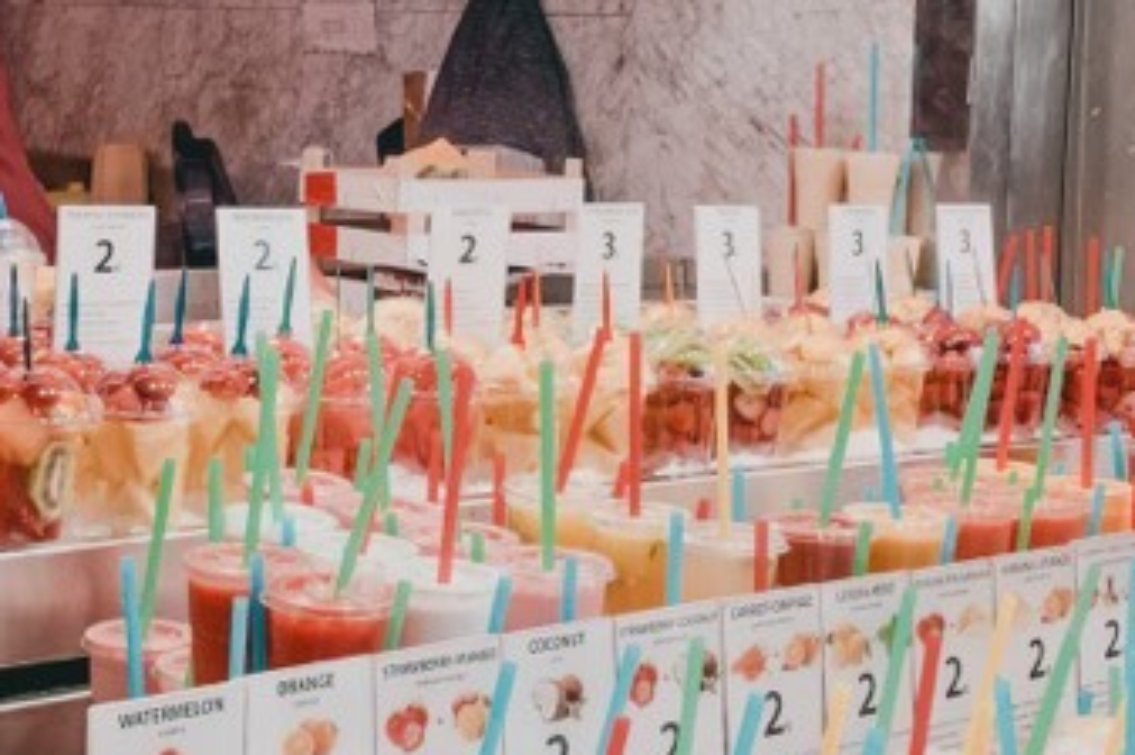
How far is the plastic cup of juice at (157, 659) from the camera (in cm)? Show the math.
Edge pixels: (86, 660), (191, 660)
Real size ~ 9.5 cm
Size in pixels = 191 - 86 = 105 px
Focal length ~ 2220 px
Distance = focal length * real size / size in pixels = 2220 * 9.5 / 105 = 200.9 cm
